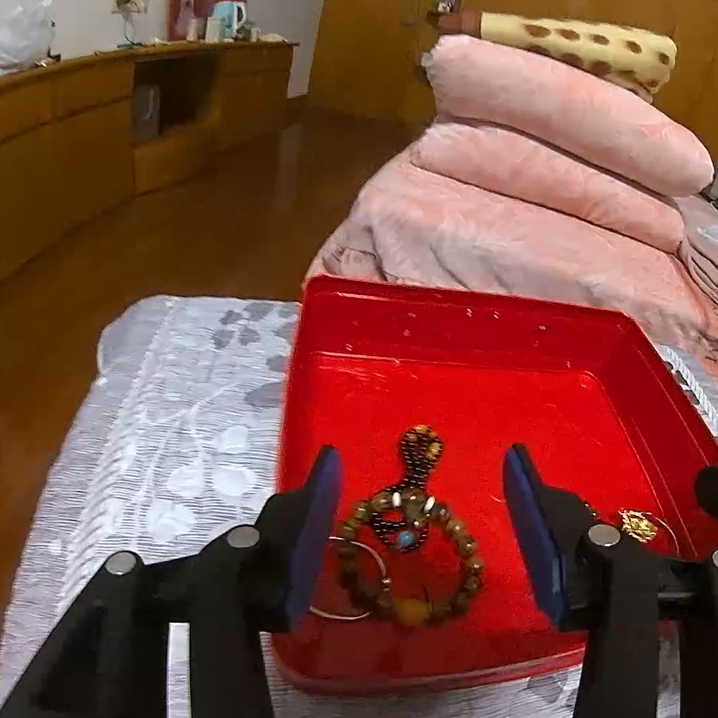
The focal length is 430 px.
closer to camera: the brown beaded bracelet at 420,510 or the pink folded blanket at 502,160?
The brown beaded bracelet
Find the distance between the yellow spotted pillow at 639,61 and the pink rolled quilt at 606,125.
Around 199 mm
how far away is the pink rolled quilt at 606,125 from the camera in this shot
Around 714 mm
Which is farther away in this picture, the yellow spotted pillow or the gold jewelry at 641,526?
The yellow spotted pillow
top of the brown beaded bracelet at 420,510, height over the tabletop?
Around 20 mm
